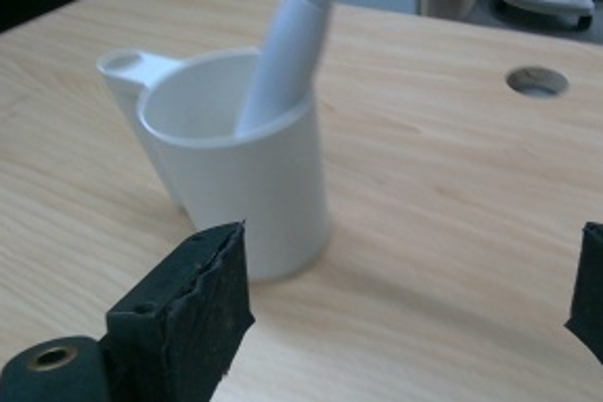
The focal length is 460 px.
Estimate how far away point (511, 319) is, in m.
0.22
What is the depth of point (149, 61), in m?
0.22
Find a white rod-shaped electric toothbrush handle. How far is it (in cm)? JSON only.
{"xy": [281, 80], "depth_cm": 18.4}
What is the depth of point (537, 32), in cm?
168.4
